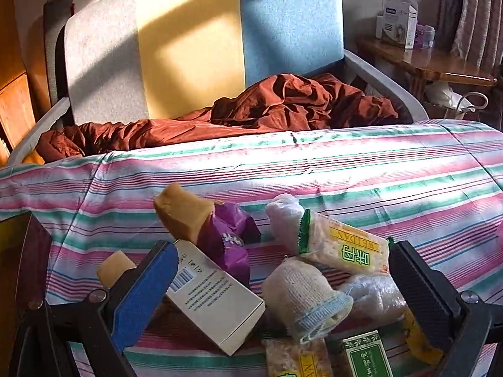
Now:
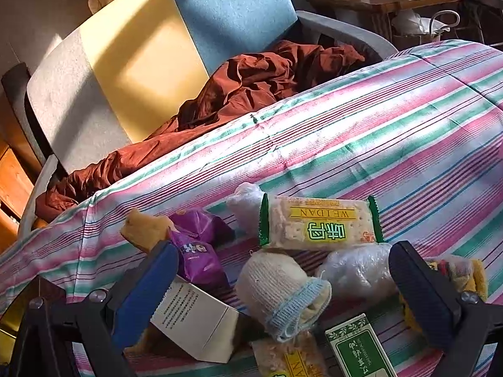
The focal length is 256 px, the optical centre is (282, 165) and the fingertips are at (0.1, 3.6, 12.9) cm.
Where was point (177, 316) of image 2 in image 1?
[204, 300]
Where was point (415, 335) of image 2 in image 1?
[412, 357]
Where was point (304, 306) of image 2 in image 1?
[331, 315]
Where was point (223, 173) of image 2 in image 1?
[257, 178]
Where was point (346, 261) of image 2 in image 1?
[368, 284]
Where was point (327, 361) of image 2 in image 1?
[334, 368]
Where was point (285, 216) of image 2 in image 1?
[325, 234]
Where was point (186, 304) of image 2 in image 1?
[216, 290]
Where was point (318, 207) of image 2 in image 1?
[352, 233]
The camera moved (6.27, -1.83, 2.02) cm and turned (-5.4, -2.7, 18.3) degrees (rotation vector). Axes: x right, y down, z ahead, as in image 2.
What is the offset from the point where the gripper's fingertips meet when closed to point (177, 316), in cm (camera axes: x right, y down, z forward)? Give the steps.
Same point in image 1: (204, 300)
Lens distortion: too large to triangulate
Estimated depth ≈ 16.2 cm
Right of the camera ≈ -8.2 cm
Down from the camera ≈ 11.7 cm
From the fingertips = (right, down, depth) - fingertips = (-8.2, 11.7, 16.2) - (0.1, 3.6, 12.9) = (-8.3, 8.1, 3.3) cm
Between the fingers? no
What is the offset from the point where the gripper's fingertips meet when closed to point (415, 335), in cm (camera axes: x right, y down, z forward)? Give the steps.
Same point in image 1: (412, 357)
Lens distortion: too large to triangulate
Estimated depth ≈ 14.8 cm
Right of the camera ≈ 10.4 cm
Down from the camera ≈ 13.3 cm
From the fingertips = (right, down, depth) - fingertips = (10.4, 13.3, 14.8) - (0.1, 3.6, 12.9) = (10.3, 9.7, 1.9) cm
Between the fingers? no
